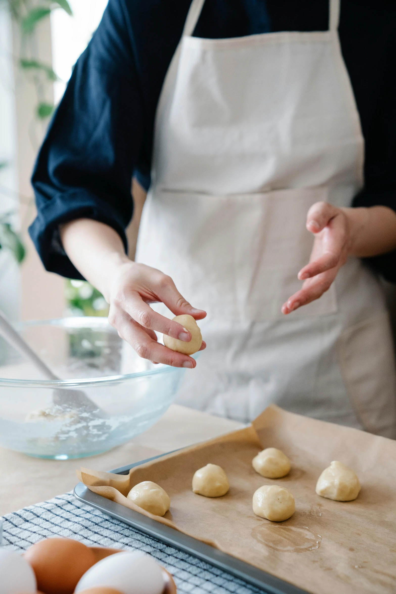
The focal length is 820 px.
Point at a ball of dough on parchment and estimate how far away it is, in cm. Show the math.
Location: (150, 498)
Endpoints: (132, 487), (168, 507)
Size in pixels = sqrt((168 - 132)**2 + (507 - 487)**2) = 41 px
Physical size ~ 3.7 cm
Depth = focal length * physical size / size in pixels = 820 * 3.7 / 41 = 74.0 cm
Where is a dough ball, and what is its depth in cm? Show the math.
Location: (338, 483)
Endpoints: (319, 477), (359, 489)
Size in pixels = sqrt((359 - 319)**2 + (489 - 477)**2) = 42 px
Physical size ~ 3.9 cm
Depth = focal length * physical size / size in pixels = 820 * 3.9 / 42 = 76.1 cm
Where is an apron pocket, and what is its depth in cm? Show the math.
Location: (233, 250)
Endpoints: (140, 229), (334, 288)
Size in pixels = sqrt((334 - 140)**2 + (288 - 229)**2) = 203 px
Physical size ~ 25.3 cm
Depth = focal length * physical size / size in pixels = 820 * 25.3 / 203 = 102.2 cm
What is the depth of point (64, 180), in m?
0.962
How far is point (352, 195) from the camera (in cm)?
106.4
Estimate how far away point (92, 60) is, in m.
0.999
